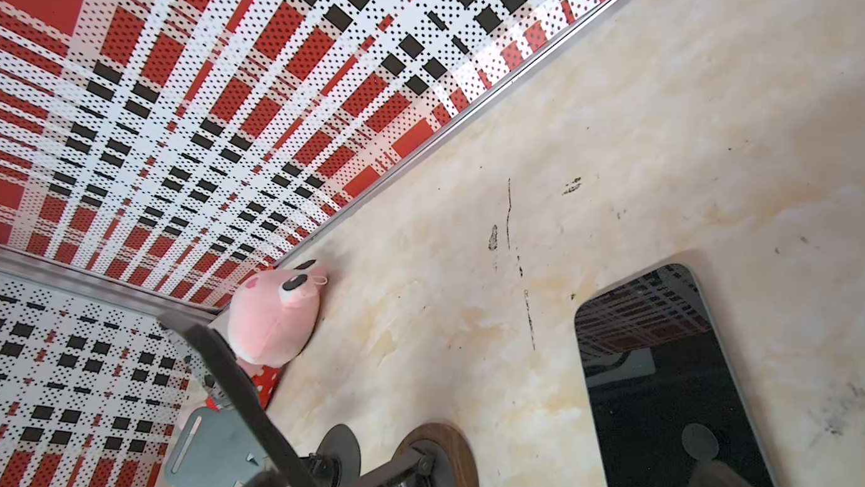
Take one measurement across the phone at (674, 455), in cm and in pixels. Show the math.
Physical span ≈ 6.8 cm
Edge pixels: (604, 471), (756, 438)
Span in the image = sqrt((756 - 604)^2 + (471 - 438)^2) = 156 px
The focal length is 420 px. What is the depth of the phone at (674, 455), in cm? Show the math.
Depth = focal length * physical span / span in the image = 420 * 6.8 / 156 = 18.3 cm
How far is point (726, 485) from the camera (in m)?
0.084
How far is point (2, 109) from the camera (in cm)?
47.6
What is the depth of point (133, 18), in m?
0.404
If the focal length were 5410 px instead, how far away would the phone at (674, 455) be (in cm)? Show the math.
Depth = focal length * physical span / span in the image = 5410 * 6.8 / 156 = 235.8 cm
